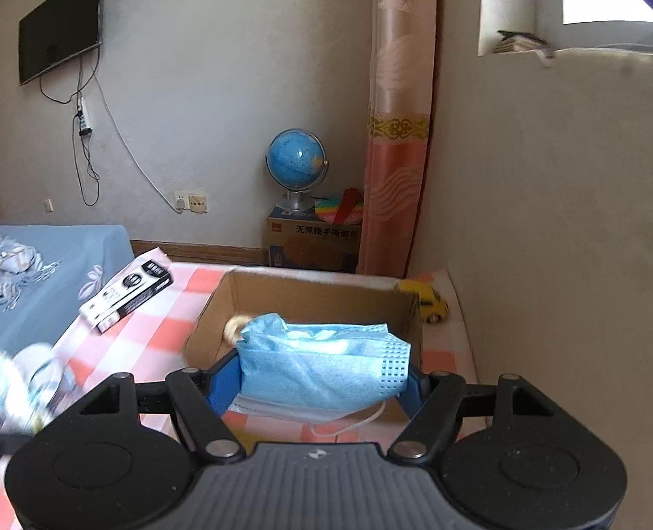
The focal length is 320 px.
Tell me the distance between the light blue pleated face mask at (323, 366) and the point at (503, 63). 0.408 m.
Please identify which of the light blue pleated face mask at (323, 366) and the point at (135, 399) is nearest the camera. The point at (135, 399).
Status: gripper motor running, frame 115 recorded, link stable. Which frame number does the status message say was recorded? Frame 115 was recorded.
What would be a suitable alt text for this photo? A robot-style gripper holding a blue face mask by an open cardboard box.
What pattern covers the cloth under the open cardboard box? Pink and white checks
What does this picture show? A black gripper holds a blue face mask in front of an open cardboard box, in a room with a globe, a curtain and a wall-mounted screen.
